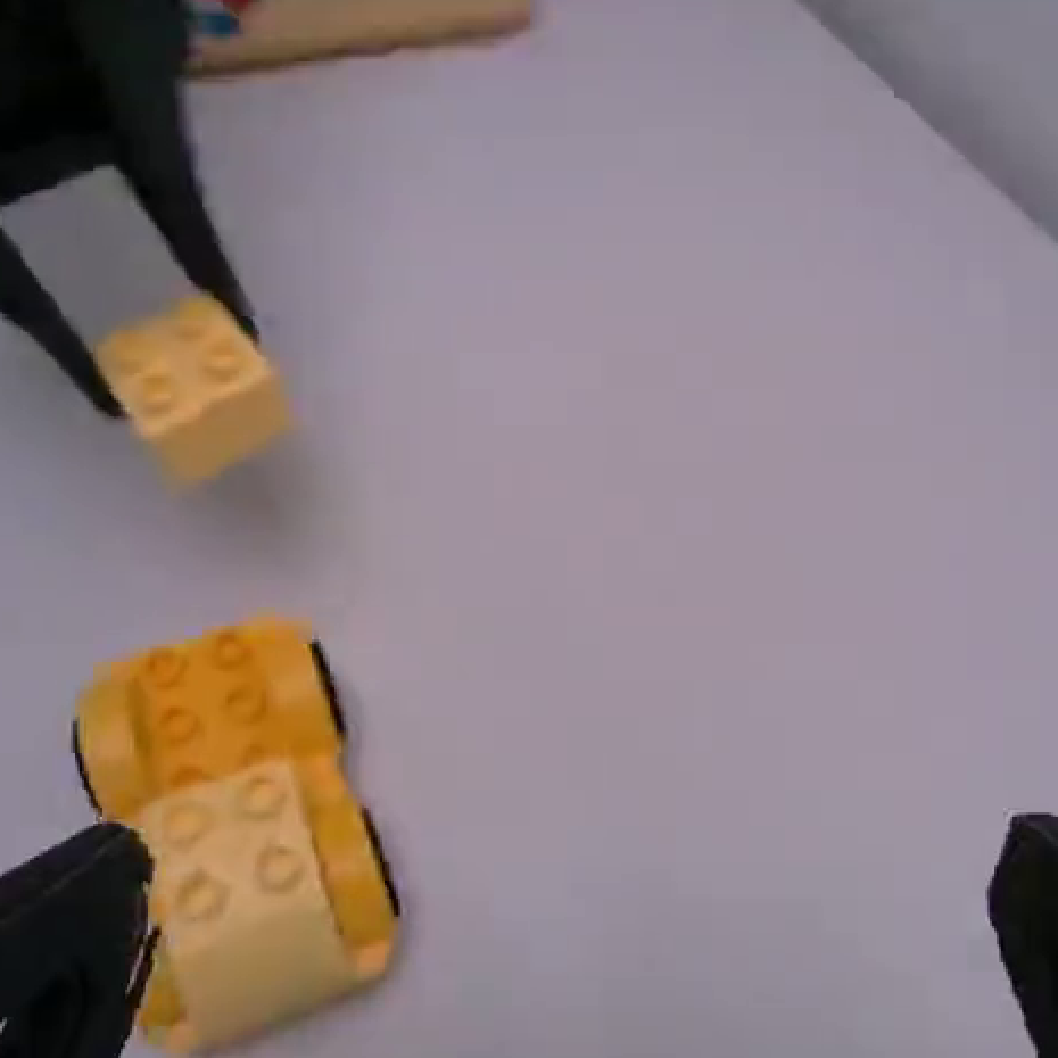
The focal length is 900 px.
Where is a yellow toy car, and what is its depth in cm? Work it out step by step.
Position in the image: (205, 738)
Endpoints: (175, 644), (285, 1017)
Apparent size = sqrt((285 - 175)^2 + (1017 - 644)^2) = 389 px
Real size ≈ 9.5 cm
Depth = focal length * real size / apparent size = 900 * 9.5 / 389 = 22.0 cm
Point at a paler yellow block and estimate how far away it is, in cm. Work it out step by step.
Position in the image: (194, 385)
Endpoints: (157, 317), (239, 459)
Apparent size = sqrt((239 - 157)^2 + (459 - 317)^2) = 164 px
Real size ≈ 4.0 cm
Depth = focal length * real size / apparent size = 900 * 4.0 / 164 = 22.0 cm
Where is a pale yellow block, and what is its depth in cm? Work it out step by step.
Position in the image: (240, 904)
Endpoints: (189, 788), (261, 1030)
Apparent size = sqrt((261 - 189)^2 + (1030 - 788)^2) = 252 px
Real size ≈ 5.3 cm
Depth = focal length * real size / apparent size = 900 * 5.3 / 252 = 18.9 cm
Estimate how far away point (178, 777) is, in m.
0.211
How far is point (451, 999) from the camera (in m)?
0.212
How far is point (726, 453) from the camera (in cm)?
31.4
